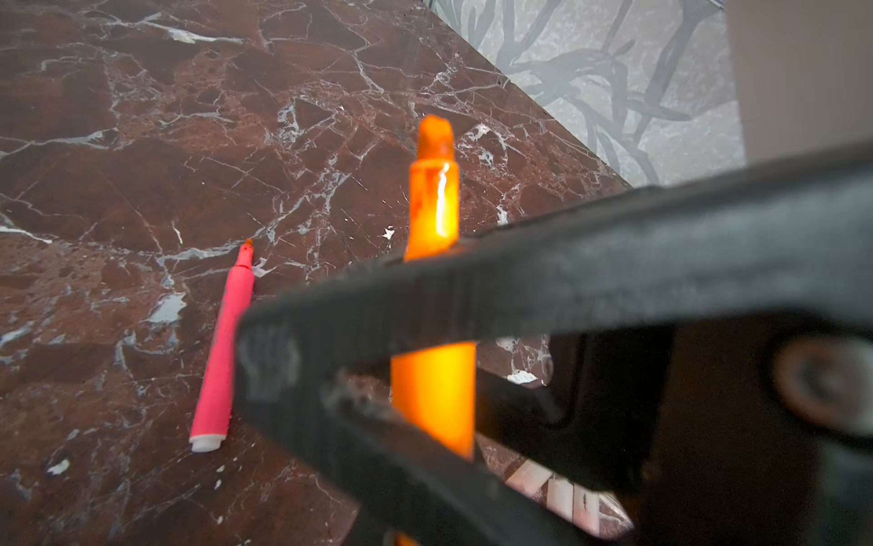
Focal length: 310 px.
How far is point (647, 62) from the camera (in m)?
0.471
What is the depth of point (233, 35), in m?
0.342
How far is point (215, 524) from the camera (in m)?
0.147
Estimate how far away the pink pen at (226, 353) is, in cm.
17.4
